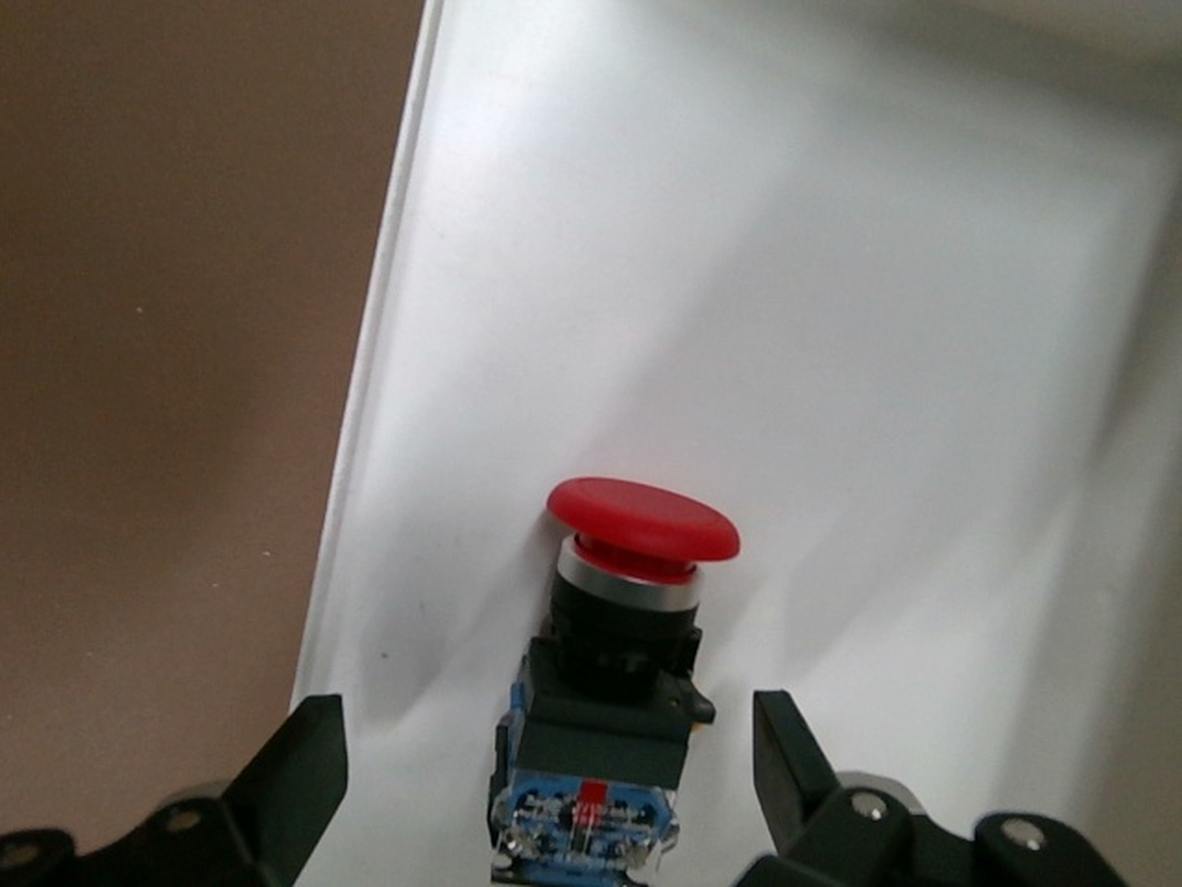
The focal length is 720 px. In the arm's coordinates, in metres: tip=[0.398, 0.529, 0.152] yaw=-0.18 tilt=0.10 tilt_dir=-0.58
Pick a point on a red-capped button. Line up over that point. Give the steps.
Red-capped button: pixel (621, 692)
Going straight down, the gripper lands at: (548, 706)
Gap right in the image: about 0.013 m
Gap up in the image: about 0.017 m
Image right, in the arm's axes = (cos(yaw), sin(yaw)) = (cos(-0.18), sin(-0.18)) = (0.984, -0.179)
Image up, in the arm's axes = (-sin(yaw), cos(yaw)) = (0.179, 0.984)
Move = gap right * image right + gap up * image up = 0.013 * (0.984, -0.179) + 0.017 * (0.179, 0.984) = (0.016, 0.014) m
New position = tip + move = (0.398, 0.529) + (0.016, 0.014) = (0.414, 0.543) m
Length of the move = sqrt(0.016^2 + 0.014^2) = 0.021 m
Lined up already (within 0.02 m)? 0.021 >= 0.02, so no
